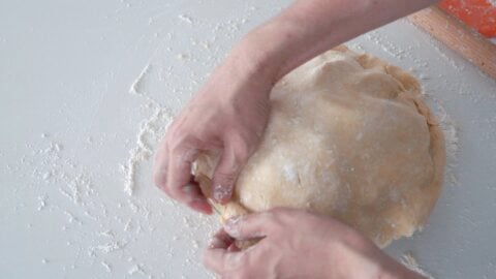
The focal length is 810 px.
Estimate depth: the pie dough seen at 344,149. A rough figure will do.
81cm.
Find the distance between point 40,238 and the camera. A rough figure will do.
91cm.
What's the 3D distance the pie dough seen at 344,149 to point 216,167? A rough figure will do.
13cm.
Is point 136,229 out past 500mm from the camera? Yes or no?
Yes.
